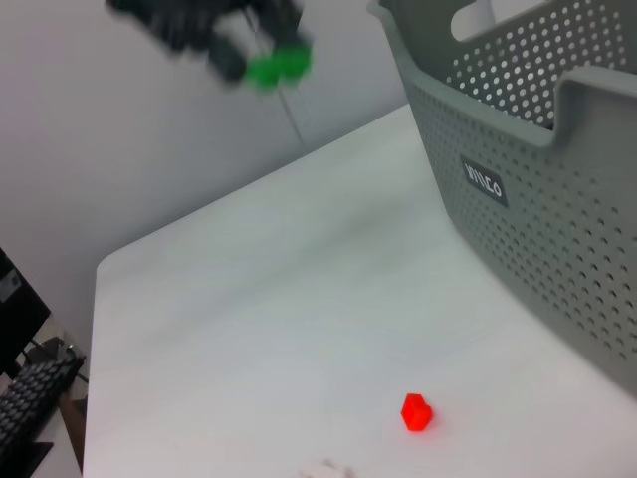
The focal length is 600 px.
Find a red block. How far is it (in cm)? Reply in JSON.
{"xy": [416, 413], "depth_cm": 36.3}
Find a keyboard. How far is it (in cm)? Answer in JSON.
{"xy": [30, 400], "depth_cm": 94.2}
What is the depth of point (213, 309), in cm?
57.7
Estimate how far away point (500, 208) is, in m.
0.362
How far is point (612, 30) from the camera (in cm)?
52.3
